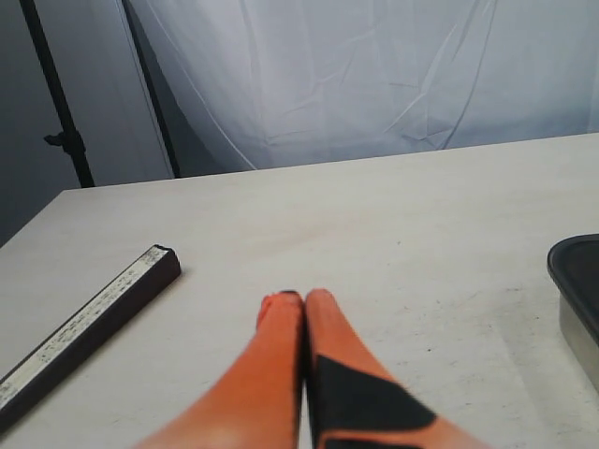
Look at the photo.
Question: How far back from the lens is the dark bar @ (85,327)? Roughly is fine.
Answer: ~38 cm.

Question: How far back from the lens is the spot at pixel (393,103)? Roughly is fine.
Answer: ~68 cm.

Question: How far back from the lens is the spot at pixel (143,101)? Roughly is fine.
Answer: ~100 cm.

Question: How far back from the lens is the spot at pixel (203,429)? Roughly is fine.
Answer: ~6 cm.

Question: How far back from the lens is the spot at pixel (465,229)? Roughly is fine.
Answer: ~48 cm.

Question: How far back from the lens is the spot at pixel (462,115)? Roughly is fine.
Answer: ~69 cm.

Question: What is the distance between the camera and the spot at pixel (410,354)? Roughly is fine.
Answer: ~34 cm.

